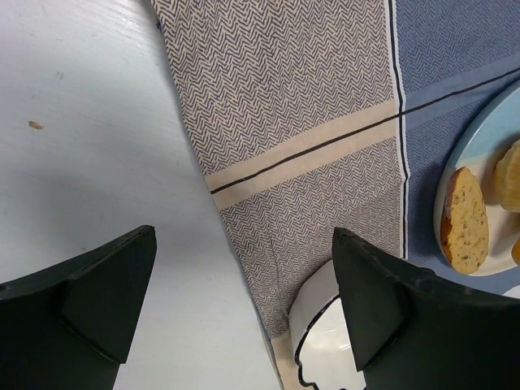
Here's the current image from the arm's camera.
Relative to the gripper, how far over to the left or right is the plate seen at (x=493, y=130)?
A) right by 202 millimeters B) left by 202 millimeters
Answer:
A
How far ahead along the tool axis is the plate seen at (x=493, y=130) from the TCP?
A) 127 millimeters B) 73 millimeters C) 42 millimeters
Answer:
A
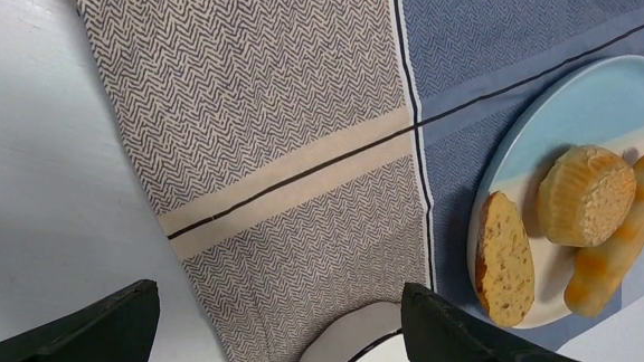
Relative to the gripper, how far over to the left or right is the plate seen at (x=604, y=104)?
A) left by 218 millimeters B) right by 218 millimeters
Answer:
B
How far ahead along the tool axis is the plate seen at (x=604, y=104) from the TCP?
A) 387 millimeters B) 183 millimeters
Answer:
B
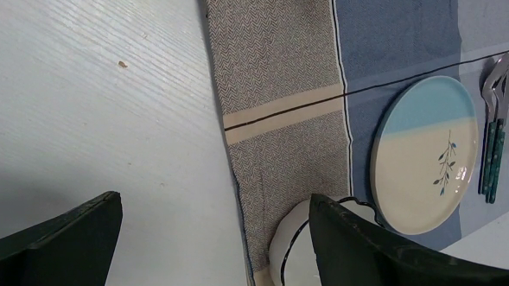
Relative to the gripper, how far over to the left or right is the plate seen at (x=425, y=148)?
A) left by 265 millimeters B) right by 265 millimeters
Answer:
B
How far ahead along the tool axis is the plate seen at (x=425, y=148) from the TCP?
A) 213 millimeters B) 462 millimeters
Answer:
A
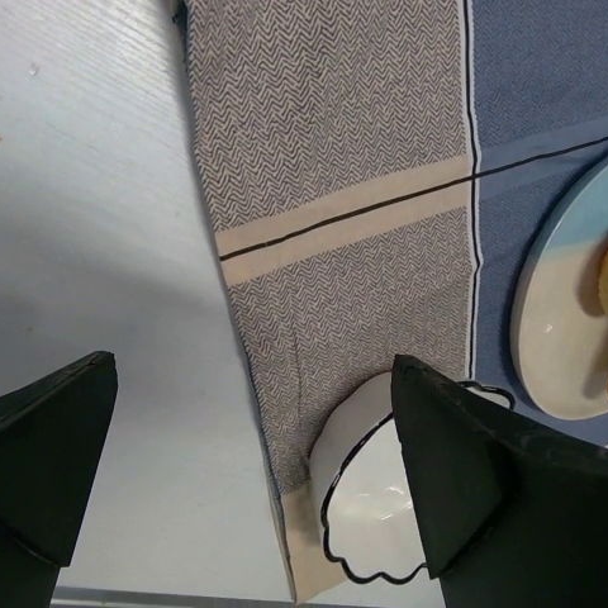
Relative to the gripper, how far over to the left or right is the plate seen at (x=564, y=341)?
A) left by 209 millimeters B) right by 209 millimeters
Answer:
B
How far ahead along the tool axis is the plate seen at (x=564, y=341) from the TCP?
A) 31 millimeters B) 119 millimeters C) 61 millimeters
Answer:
B
